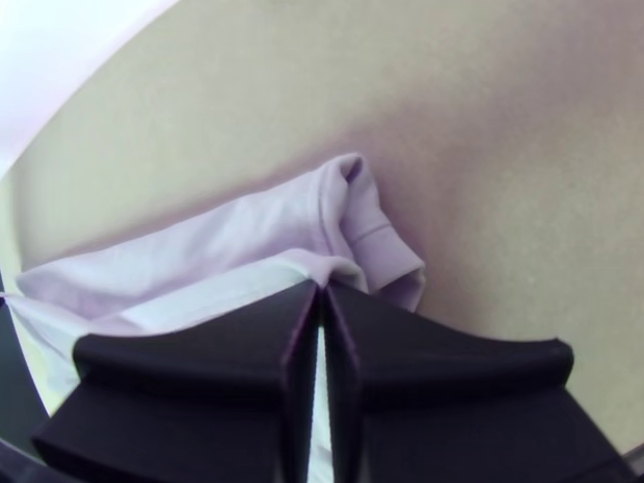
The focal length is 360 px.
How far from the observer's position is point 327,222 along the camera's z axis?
124mm

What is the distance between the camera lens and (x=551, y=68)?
0.328 ft

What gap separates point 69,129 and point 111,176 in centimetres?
10.5

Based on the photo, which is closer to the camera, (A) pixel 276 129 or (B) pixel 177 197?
(A) pixel 276 129

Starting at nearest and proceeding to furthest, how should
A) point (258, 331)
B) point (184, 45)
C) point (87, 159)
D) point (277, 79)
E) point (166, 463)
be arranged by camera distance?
1. point (166, 463)
2. point (258, 331)
3. point (277, 79)
4. point (184, 45)
5. point (87, 159)

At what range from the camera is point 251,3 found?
0.15 meters

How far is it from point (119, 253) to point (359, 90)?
177 millimetres

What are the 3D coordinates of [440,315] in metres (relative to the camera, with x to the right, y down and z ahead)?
(0.049, 0.032, 0.141)

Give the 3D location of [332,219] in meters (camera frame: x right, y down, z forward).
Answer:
(0.004, -0.008, 0.123)

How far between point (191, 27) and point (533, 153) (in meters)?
0.19

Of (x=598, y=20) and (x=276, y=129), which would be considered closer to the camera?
(x=598, y=20)

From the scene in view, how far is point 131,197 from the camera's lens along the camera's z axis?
0.745 ft

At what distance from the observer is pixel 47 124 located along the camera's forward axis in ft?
0.99

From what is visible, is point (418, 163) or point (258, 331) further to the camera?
point (418, 163)

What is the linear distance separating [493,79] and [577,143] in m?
0.04

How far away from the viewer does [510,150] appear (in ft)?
0.38

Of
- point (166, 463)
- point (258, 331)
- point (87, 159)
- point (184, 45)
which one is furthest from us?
point (87, 159)

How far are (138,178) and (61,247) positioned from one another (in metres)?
0.19

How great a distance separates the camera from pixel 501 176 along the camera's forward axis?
0.392 feet

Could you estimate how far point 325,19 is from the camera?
0.448 ft

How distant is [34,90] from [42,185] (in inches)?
4.69

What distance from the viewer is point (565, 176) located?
0.11 meters

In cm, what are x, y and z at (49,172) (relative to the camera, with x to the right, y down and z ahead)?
(-30.7, -6.5, 31.0)
